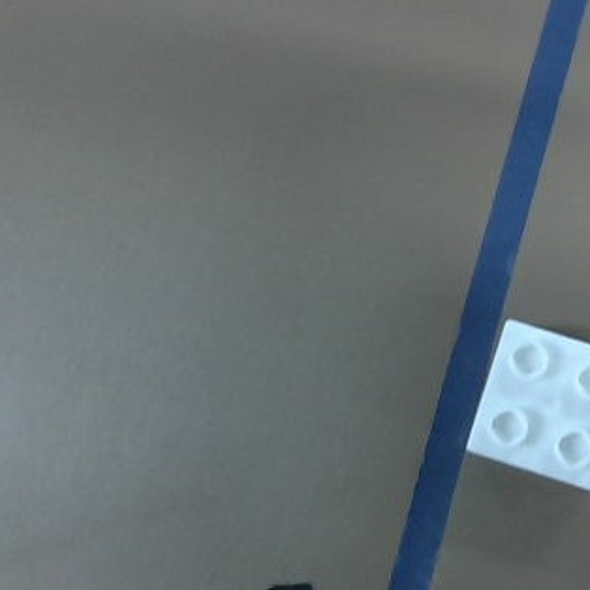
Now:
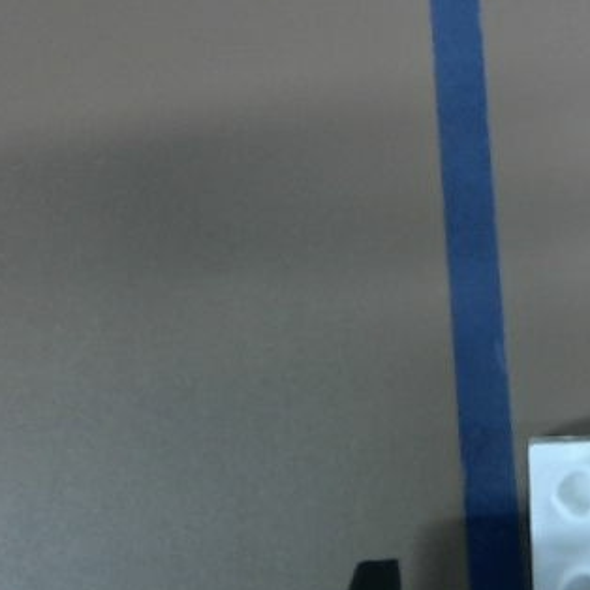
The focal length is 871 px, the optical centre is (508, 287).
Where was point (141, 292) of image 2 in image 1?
[286, 137]
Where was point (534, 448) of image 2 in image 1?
[509, 322]
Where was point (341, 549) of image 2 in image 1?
[359, 353]
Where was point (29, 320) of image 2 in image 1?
[205, 130]
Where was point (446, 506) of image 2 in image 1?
[440, 347]
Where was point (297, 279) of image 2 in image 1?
[393, 164]
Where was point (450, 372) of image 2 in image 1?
[473, 262]
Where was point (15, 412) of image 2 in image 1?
[176, 188]
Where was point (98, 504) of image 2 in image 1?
[210, 268]
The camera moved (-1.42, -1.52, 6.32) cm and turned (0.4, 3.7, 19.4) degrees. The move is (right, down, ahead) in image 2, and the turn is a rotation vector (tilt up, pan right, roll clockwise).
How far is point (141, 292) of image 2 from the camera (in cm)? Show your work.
Same point in image 1: (286, 137)
Lens distortion: small
With the camera's turn undone = (286, 137) rotated by (-0.4, -3.7, -19.4) degrees = (189, 234)
Shift in y = 234 - 292 = -58 px
Pixels from centre = 234 - 287 = -53 px
Depth = (focal length · move down - pixels from centre · move ahead) / shift = (871 · (-1.52) - (-53) · 6.32) / (-58) = (-1323.92 - (-334.96)) / (-58) = -988.96 / (-58) = 17.1 cm
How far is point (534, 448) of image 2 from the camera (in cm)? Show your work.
Same point in image 1: (509, 322)
Lens distortion: small
With the camera's turn undone = (509, 322) rotated by (-0.4, -3.7, -19.4) degrees = (466, 335)
Shift in y = 335 - 448 = -113 px
Pixels from centre = 335 - 287 = 48 px
Depth = (focal length · move down - pixels from centre · move ahead) / shift = (871 · (-1.52) - 48 · 6.32) / (-113) = (-1323.92 - 303.36) / (-113) = -1627.28 / (-113) = 14.4 cm
